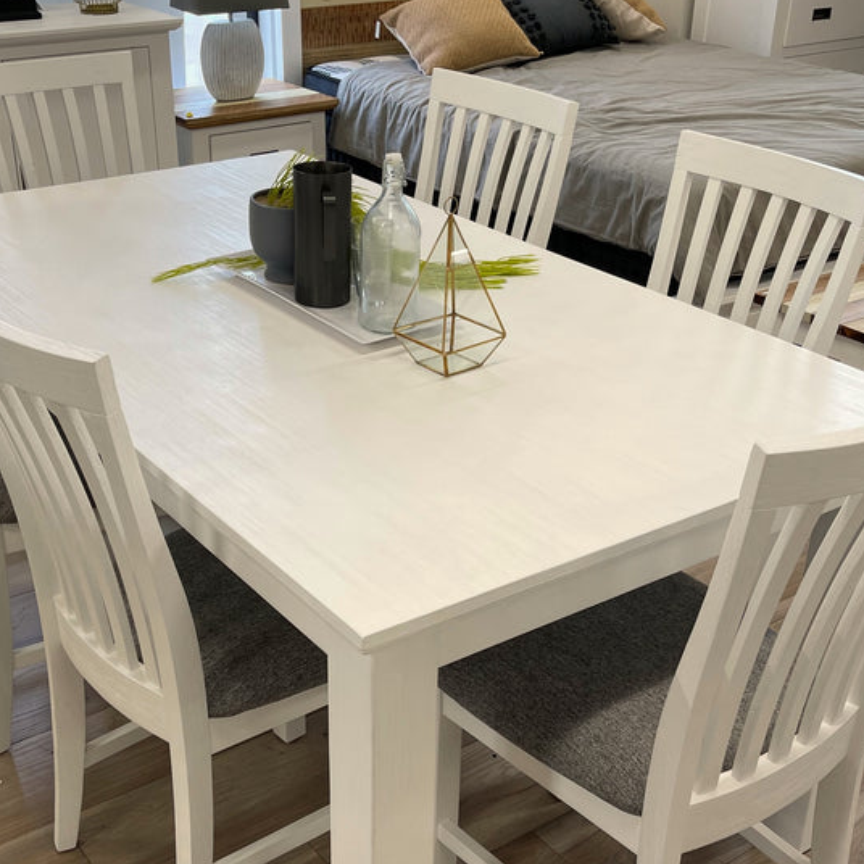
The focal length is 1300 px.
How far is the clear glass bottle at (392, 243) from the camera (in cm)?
183.2
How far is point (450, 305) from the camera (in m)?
1.92
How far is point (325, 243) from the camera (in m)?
1.92
